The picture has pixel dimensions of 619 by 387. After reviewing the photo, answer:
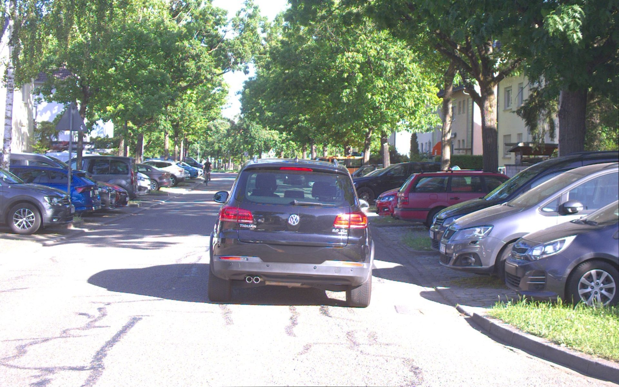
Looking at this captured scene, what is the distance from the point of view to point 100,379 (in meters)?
8.09

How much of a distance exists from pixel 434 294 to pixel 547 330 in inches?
174

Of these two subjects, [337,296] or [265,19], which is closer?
[337,296]

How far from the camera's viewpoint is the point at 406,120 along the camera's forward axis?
56.4 m

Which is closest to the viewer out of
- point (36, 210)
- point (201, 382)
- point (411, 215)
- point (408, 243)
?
point (201, 382)

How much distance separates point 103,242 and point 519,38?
954cm

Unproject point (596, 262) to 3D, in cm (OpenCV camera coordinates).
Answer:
(320, 80, 1225)

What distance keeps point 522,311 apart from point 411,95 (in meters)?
42.0

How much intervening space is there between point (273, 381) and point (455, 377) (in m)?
1.43

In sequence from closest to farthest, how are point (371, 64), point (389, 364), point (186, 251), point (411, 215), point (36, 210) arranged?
point (389, 364)
point (186, 251)
point (36, 210)
point (411, 215)
point (371, 64)

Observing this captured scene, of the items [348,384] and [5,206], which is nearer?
[348,384]

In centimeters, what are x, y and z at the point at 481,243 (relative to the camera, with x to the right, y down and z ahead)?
(236, 72, 1495)

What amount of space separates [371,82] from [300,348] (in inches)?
1775

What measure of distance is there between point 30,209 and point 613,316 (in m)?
15.7

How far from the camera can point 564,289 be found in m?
12.3

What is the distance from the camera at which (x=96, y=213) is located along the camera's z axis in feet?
95.5

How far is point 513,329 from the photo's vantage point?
36.1ft

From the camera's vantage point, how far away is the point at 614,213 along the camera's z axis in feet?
44.0

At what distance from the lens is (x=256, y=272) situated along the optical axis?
36.9 feet

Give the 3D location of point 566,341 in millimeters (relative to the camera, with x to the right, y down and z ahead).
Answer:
(2342, 1358, 9970)

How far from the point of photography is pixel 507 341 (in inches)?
426

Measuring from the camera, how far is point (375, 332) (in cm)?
1084
